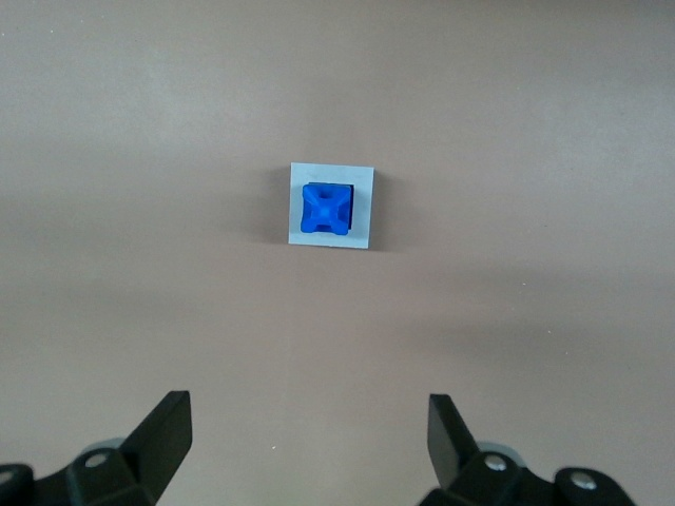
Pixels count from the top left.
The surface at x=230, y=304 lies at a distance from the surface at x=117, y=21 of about 37.9 centimeters.
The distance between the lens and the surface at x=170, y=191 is 53.0 centimeters.
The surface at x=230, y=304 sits 55.9 centimeters from the camera.
